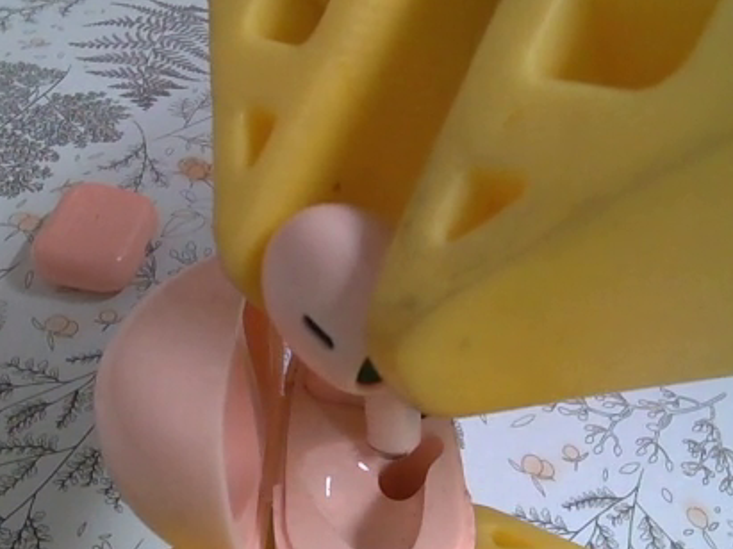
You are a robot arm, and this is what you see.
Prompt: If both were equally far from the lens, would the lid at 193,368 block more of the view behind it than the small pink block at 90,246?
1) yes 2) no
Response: 2) no

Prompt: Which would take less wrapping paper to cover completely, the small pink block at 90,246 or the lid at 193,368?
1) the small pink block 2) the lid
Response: 2) the lid

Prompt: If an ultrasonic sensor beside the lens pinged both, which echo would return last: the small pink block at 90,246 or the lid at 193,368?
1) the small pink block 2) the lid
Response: 1) the small pink block

